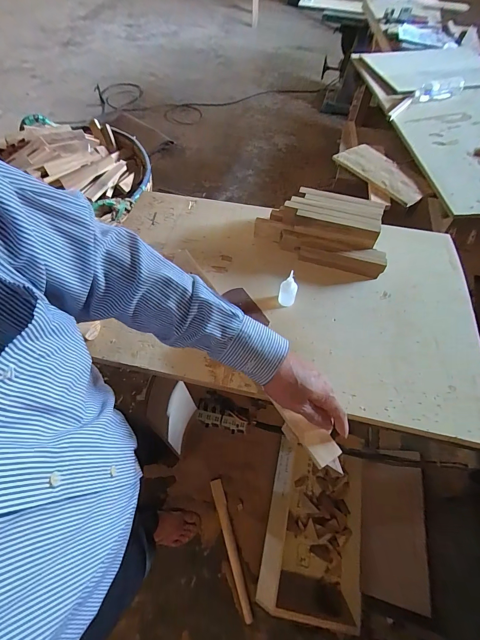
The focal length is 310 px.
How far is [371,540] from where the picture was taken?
3.673 feet

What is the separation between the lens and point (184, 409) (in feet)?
3.65

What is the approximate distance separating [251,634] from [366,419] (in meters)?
1.06

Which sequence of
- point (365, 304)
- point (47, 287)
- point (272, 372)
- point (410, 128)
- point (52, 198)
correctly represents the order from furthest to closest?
point (410, 128) > point (365, 304) > point (272, 372) > point (47, 287) > point (52, 198)

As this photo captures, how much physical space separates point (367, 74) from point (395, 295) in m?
1.44

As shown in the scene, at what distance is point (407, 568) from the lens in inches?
39.62

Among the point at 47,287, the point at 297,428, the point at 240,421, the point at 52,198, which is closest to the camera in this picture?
the point at 52,198

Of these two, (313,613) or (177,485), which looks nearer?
(313,613)

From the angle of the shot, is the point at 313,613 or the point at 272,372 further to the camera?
the point at 313,613

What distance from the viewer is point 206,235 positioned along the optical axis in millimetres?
777

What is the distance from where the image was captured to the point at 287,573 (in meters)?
1.10

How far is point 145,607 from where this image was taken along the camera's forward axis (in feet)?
3.57

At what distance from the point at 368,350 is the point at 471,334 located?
0.20 m

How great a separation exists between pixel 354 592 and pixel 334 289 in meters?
1.07

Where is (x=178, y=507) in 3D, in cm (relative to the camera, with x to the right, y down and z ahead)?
(-24.6, 74.5, 123.1)

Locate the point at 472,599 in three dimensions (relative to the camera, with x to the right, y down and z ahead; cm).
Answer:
(60.5, 72.8, 80.6)

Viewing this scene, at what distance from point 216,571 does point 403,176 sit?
5.169 ft

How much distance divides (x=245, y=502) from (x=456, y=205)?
51.57 inches

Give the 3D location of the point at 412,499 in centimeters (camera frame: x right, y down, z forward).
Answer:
(62.0, 64.6, 111.7)

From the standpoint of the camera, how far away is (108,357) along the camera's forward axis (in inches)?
22.80

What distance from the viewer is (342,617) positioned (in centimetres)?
99.7

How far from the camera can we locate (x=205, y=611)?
108.6 cm

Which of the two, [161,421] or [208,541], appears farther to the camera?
[208,541]
